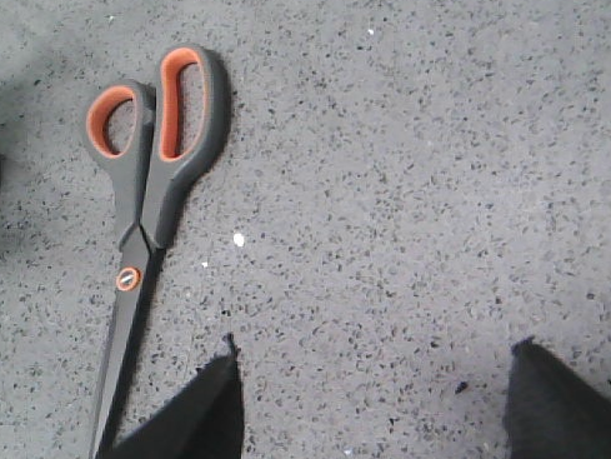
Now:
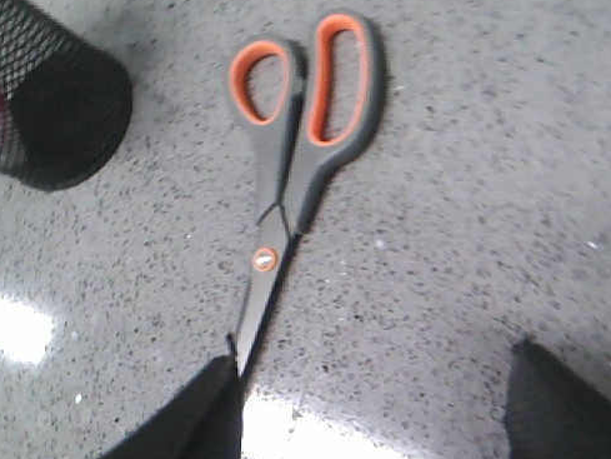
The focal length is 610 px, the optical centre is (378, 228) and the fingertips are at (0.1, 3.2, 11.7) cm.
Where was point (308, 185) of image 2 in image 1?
[163, 199]
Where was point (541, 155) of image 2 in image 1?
[371, 125]
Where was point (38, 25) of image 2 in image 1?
out of view
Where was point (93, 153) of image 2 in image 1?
out of view
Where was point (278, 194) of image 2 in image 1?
[136, 215]
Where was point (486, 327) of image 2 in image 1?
[343, 286]
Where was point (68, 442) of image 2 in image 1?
out of view
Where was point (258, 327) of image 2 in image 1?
[127, 345]
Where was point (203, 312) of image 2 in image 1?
[77, 349]
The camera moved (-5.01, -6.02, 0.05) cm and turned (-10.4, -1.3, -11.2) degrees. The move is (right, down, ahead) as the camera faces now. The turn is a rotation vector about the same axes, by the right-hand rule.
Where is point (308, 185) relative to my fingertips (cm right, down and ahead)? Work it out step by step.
Match in image 1: (163, 199)
Lens distortion: small
Without the rotation = (163, 199) rotated by (10.4, 1.3, 11.2) degrees = (193, 46)
Disparity in y = 46 - 185 = -139 px
Pixels from centre = 46 - 228 = -182 px
Depth = (focal length * move down - pixels from centre * move ahead) / disparity = (610 * (-6.02) - (-182) * 0.05) / (-139) = (-3672.2 - (-9.1)) / (-139) = -3663.1 / (-139) = 26.4 cm
Right of the camera = (x - centre x) * depth / focal length = (308 - 378) * 26.4 / 610 = -3.0 cm
Down from the camera = (y - centre y) * depth / focal length = (185 - 228) * 26.4 / 610 = -1.9 cm
From the fingertips = (right, down, depth) - fingertips = (-3.0, -1.9, 26.4) - (0.1, 3.2, 11.7) = (-3.1, -5.1, 14.7) cm
Would the fingertips close on that exact spot? no
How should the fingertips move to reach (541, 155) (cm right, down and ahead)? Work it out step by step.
Match in image 1: (371, 125)
Lens distortion: small
Without the rotation = (371, 125) rotated by (10.4, 1.3, 11.2) degrees = (417, 9)
Disparity in y = 9 - 155 = -146 px
Pixels from centre = 9 - 228 = -219 px
Depth = (focal length * move down - pixels from centre * move ahead) / disparity = (610 * (-6.02) - (-219) * 0.05) / (-146) = (-3672.2 - (-10.95)) / (-146) = -3661.25 / (-146) = 25.1 cm
Right of the camera = (x - centre x) * depth / focal length = (541 - 378) * 25.1 / 610 = 6.7 cm
Down from the camera = (y - centre y) * depth / focal length = (155 - 228) * 25.1 / 610 = -3.0 cm
From the fingertips = (right, down, depth) - fingertips = (6.7, -3.0, 25.1) - (0.1, 3.2, 11.7) = (6.6, -6.2, 13.4) cm
Would the fingertips close on that exact spot? no
